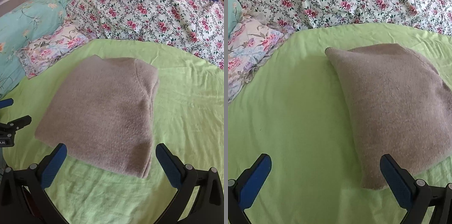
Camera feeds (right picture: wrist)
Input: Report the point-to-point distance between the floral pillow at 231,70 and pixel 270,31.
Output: 229 mm.
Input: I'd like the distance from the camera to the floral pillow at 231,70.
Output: 294 mm.
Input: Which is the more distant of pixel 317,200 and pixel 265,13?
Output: Pixel 265,13.
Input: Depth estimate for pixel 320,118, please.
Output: 233 mm.
